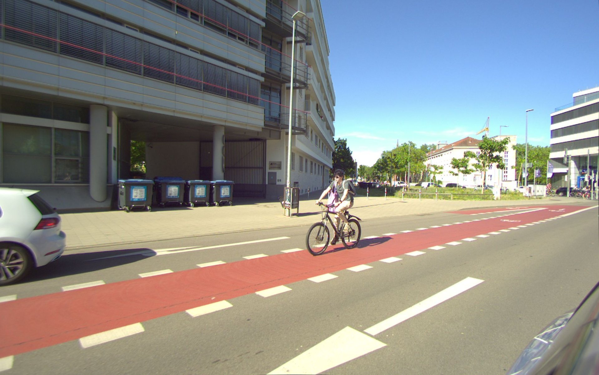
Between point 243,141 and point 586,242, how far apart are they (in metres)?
20.0

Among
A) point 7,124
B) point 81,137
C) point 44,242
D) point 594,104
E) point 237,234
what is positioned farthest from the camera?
point 594,104

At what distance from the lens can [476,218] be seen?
14422mm

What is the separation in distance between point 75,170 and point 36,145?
1.55 metres

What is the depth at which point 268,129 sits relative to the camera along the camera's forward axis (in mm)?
22016

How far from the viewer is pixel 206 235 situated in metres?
8.97

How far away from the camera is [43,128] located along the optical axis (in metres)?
12.3

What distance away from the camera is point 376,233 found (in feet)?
31.5

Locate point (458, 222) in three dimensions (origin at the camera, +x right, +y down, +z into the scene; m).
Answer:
(6.77, 1.52, 12.84)

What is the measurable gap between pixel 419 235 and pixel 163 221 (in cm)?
848

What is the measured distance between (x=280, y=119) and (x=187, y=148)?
9213 mm

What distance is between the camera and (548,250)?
7.24 metres

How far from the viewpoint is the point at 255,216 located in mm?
12887

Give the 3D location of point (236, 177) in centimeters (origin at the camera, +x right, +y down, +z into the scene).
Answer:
(-455, -49, 2390)

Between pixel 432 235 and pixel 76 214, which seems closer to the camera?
pixel 432 235

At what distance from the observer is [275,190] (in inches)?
908

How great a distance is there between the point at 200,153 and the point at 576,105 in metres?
92.9

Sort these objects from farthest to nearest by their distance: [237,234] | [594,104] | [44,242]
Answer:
[594,104] > [237,234] > [44,242]

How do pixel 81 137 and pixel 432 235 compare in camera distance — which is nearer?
pixel 432 235

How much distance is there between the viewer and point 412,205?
2033 cm

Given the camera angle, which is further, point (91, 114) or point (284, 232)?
point (91, 114)

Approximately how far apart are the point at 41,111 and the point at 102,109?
2070mm

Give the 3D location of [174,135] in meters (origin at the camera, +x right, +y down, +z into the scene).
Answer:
(-8.65, -3.35, 22.14)
